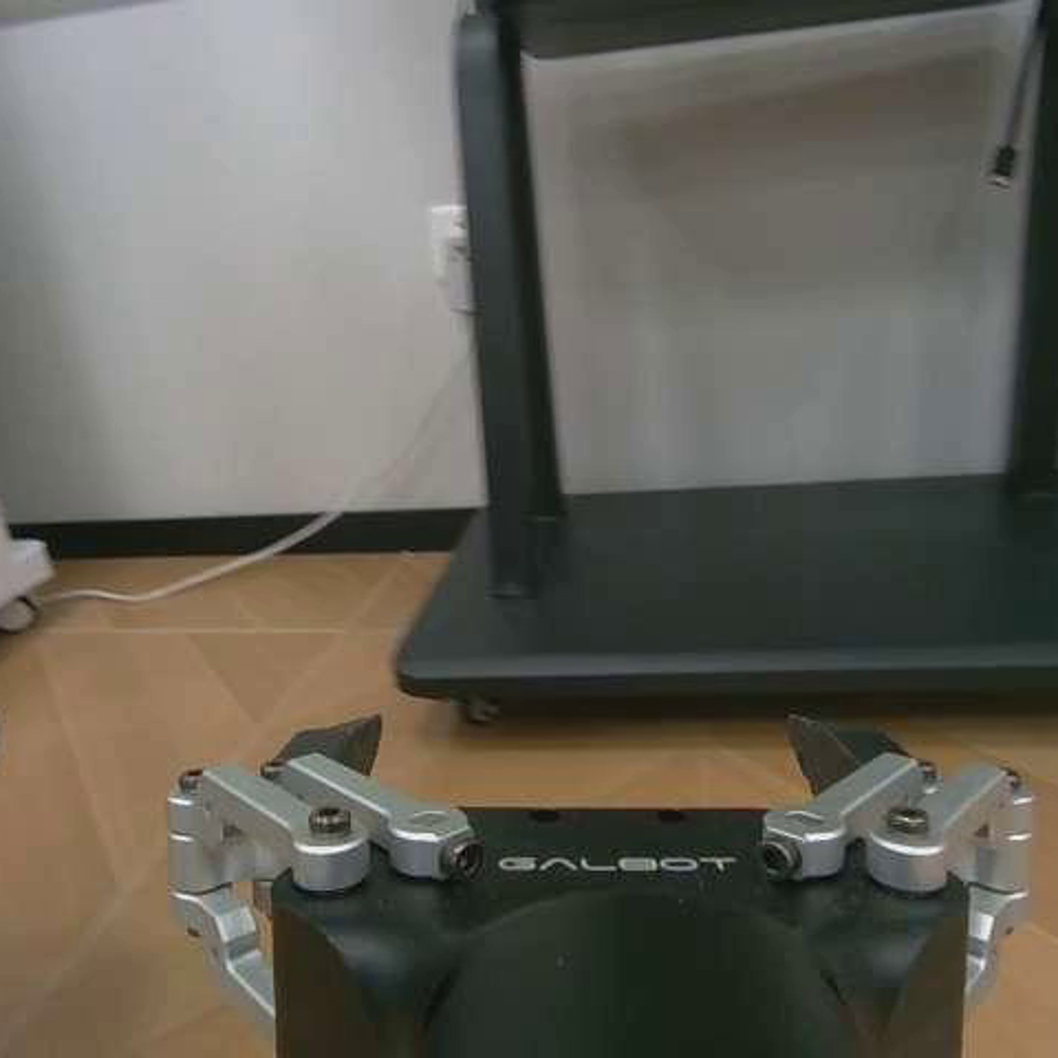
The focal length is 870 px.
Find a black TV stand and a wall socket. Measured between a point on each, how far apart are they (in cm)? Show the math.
Black TV stand: at (1037, 574), depth: about 72.0 cm
Wall socket: at (446, 241), depth: about 99.4 cm
Difference in the image plane: about 64.5 cm
Depth difference = 99.4 - 72.0 = 27.4 cm
Distance = sqrt(difference in the image plane^2 + depth difference^2) = sqrt(64.5^2 + 27.4^2) = 70.1 cm
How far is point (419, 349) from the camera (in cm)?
106.0
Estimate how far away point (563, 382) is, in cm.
103.9
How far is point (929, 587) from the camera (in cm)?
72.0
